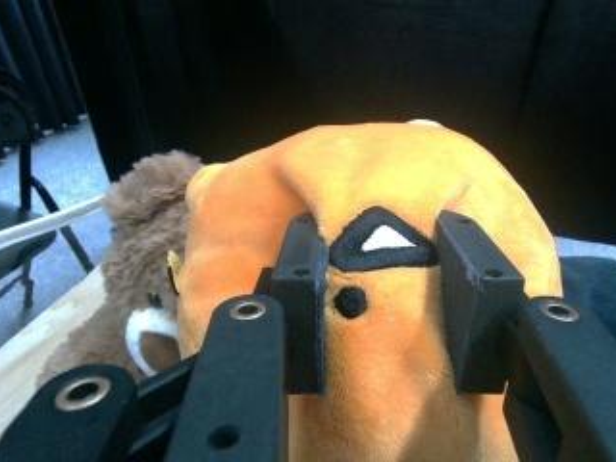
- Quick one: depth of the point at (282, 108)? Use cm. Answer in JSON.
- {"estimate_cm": 140.0}
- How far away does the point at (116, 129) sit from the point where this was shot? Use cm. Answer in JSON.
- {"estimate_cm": 139.8}
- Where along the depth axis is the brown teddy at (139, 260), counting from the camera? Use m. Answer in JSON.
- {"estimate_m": 0.222}
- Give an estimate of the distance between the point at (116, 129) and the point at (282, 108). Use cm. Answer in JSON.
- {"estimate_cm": 53.8}
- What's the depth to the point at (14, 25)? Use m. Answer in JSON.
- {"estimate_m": 1.975}
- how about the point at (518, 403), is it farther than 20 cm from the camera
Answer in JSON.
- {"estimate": false}
